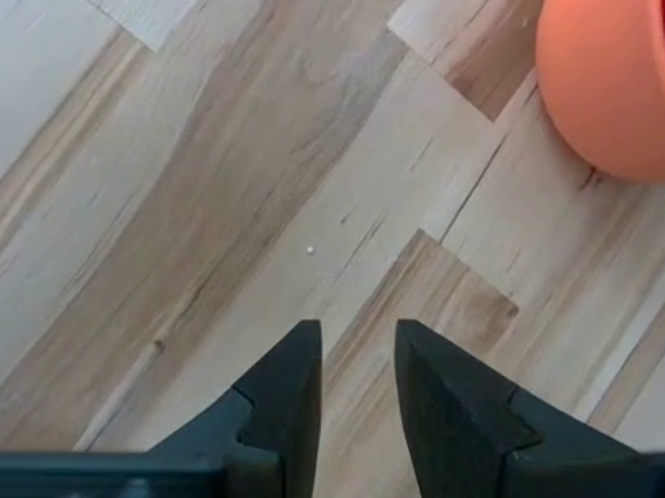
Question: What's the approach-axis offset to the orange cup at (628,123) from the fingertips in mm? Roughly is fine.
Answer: ~38 mm.

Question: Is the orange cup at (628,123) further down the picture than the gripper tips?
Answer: No.

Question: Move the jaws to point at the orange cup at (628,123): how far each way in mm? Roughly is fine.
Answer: 67 mm right, 41 mm up.

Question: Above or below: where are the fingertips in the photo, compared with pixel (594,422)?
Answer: Above.

